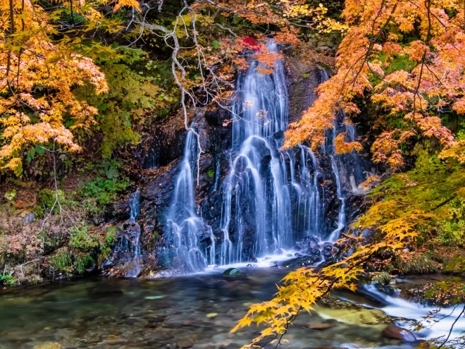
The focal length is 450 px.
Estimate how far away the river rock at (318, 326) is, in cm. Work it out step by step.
Opposite edges: (306, 325), (330, 326)
Actual size ≈ 32.9 cm
Size in pixels = √((330 - 306)² + (326 - 325)²) = 24 px
Depth = focal length × actual size / size in pixels = 450 × 32.9 / 24 = 616.9 cm
